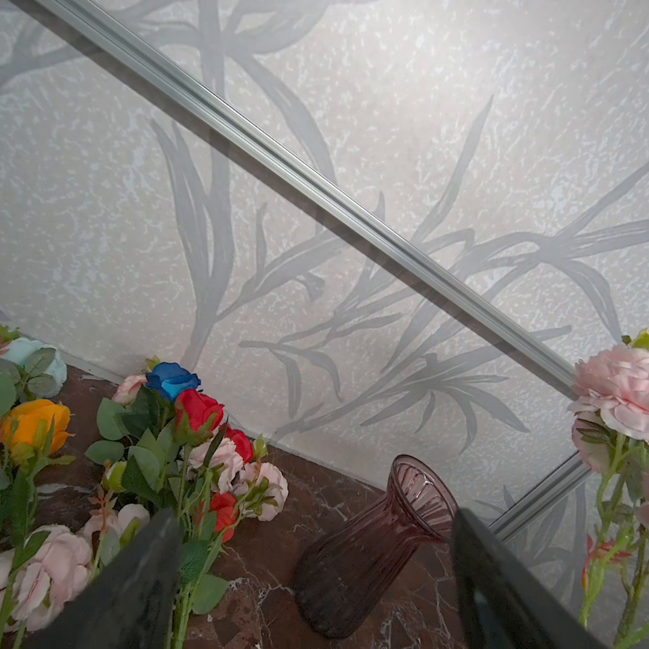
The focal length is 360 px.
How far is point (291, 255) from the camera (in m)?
0.532
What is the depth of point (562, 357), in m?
0.674
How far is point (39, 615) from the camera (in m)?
0.296
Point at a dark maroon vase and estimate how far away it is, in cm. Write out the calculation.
Pixel: (350, 566)
Endpoints: (305, 618), (441, 479)
Span in the image = sqrt((441 - 305)^2 + (618 - 479)^2) = 194 px
True span ≈ 22.7 cm
Depth = focal length * true span / span in the image = 360 * 22.7 / 194 = 42.1 cm
